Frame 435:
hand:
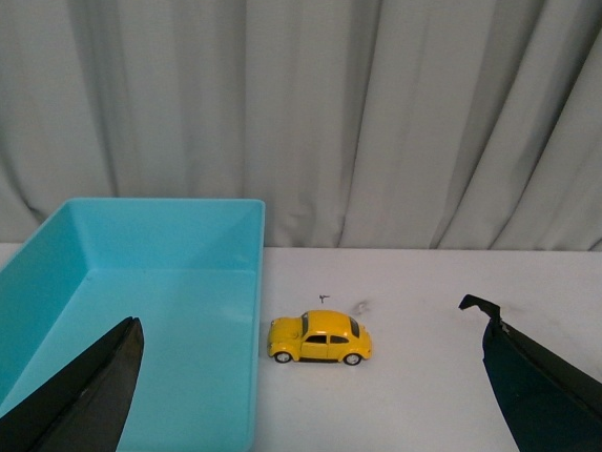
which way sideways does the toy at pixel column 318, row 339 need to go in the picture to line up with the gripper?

Left

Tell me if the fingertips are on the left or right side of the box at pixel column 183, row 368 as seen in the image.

Right

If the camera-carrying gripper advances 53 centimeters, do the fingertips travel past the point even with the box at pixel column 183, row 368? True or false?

True

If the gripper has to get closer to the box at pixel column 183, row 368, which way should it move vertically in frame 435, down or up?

Down

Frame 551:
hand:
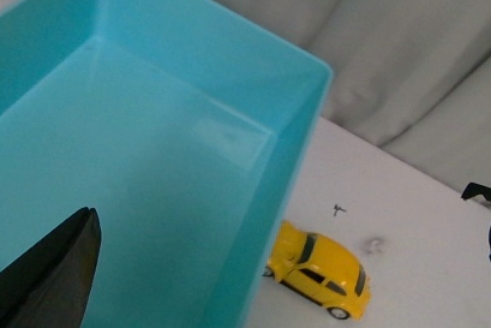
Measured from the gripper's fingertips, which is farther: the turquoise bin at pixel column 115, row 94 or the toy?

The turquoise bin

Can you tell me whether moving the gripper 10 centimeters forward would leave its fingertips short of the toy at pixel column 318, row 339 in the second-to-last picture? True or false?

True

